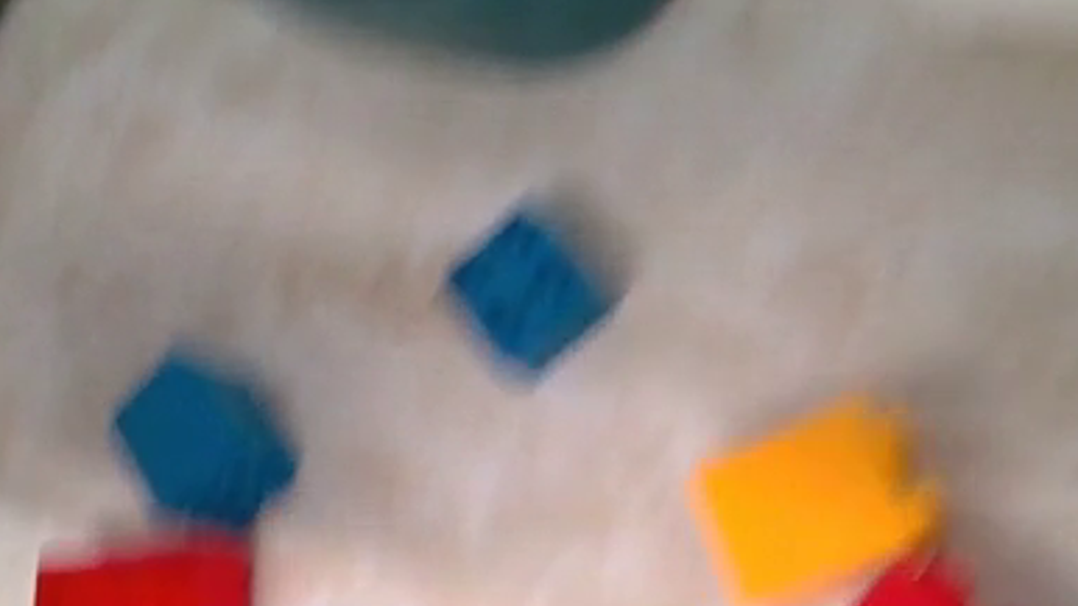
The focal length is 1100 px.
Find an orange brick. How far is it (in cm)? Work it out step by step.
Position in the image: (811, 498)
Edge pixels: (713, 552), (910, 466)
Size in the image = √((910 − 713)² + (552 − 466)²) = 215 px
Actual size ≈ 4.2 cm
Distance from the camera = focal length × actual size / size in the image = 1100 × 4.2 / 215 = 21.5 cm
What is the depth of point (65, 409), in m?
0.367
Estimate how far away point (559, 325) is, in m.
0.271
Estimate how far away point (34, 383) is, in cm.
37.7
